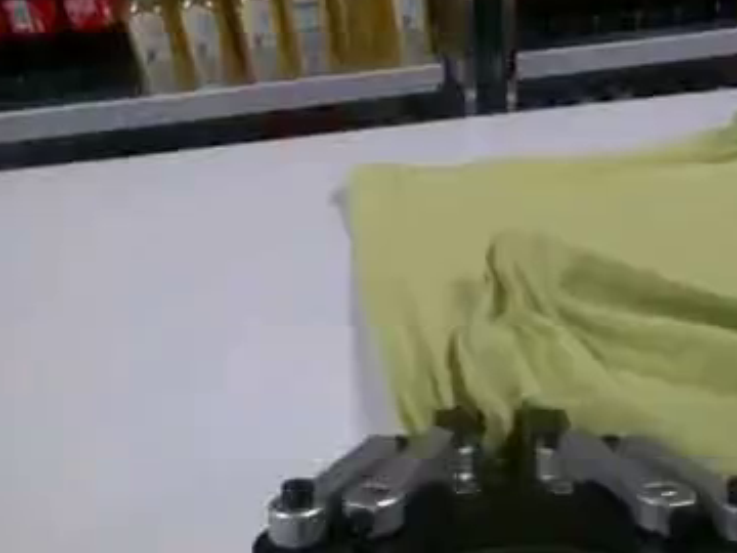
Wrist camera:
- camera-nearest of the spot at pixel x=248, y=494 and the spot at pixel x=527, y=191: The spot at pixel x=248, y=494.
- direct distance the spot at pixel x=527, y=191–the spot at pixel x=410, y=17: 67.8 centimetres.
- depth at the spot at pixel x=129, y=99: 97.5 centimetres.
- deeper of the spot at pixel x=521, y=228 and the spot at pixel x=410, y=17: The spot at pixel x=410, y=17.
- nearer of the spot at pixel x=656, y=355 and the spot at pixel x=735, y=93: The spot at pixel x=656, y=355.
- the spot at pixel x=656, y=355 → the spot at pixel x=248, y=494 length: 16.1 centimetres.
